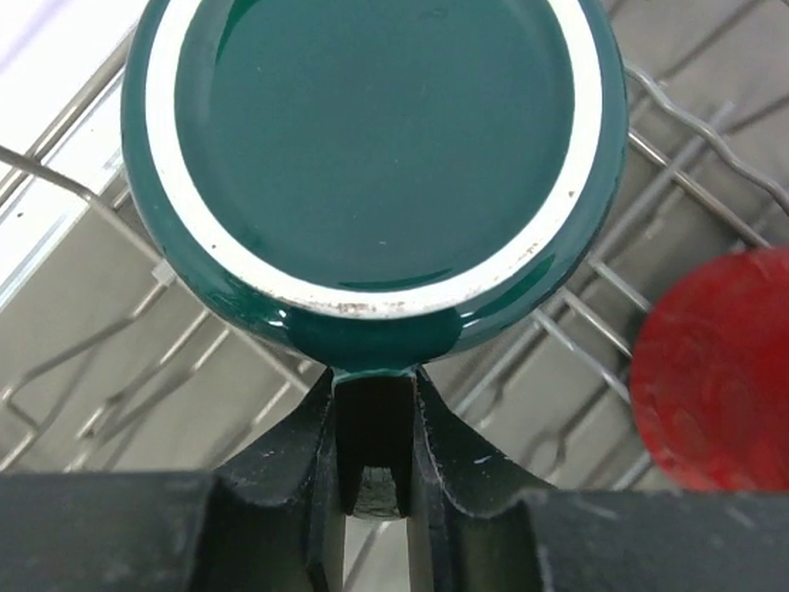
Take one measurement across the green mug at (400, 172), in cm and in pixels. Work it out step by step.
Actual size ≈ 8.2 cm
Opposite edges: (128, 172), (621, 172)
Size in pixels = 621 − 128 = 493 px
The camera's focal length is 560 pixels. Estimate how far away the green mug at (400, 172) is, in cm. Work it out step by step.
Distance = focal length × actual size ÷ size in pixels = 560 × 8.2 ÷ 493 = 9.3 cm
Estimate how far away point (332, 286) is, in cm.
8.8
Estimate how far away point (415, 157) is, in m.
0.093
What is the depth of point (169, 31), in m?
0.091
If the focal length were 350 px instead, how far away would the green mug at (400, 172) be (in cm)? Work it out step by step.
Distance = focal length × actual size ÷ size in pixels = 350 × 8.2 ÷ 493 = 5.8 cm
